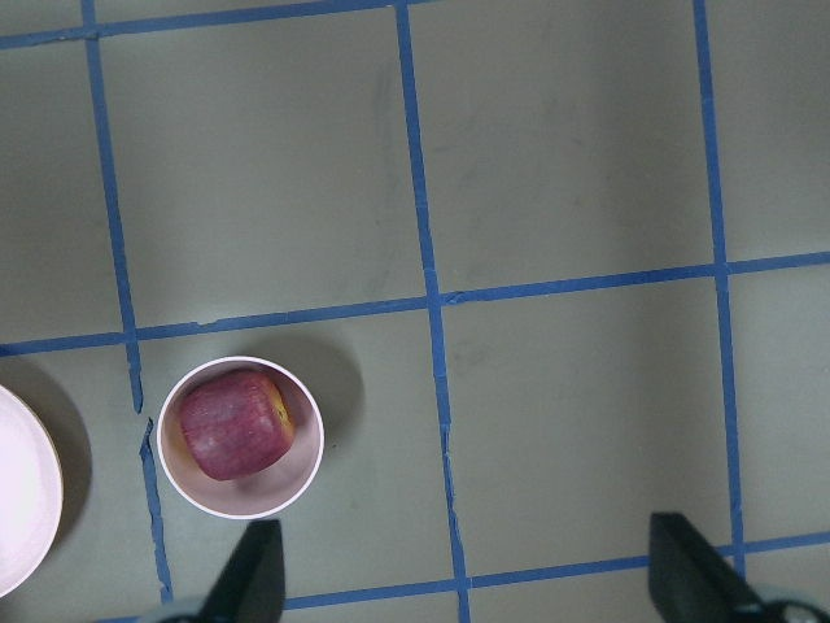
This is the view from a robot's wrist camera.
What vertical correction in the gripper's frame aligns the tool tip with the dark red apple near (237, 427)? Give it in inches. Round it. down: 2 in
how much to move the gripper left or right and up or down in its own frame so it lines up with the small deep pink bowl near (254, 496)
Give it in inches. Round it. left: 6 in, down: 4 in
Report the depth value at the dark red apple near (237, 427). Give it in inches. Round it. 17 in
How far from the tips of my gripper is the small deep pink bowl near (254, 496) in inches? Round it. 13 in
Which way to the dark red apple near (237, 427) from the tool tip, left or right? left
